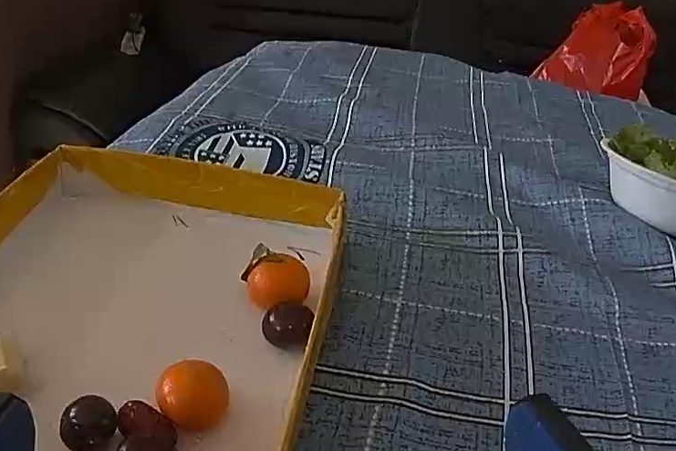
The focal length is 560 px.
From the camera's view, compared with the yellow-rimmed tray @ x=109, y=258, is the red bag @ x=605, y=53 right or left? right
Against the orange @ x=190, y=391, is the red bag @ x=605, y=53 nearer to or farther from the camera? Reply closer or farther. farther
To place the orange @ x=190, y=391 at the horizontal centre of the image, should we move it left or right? right
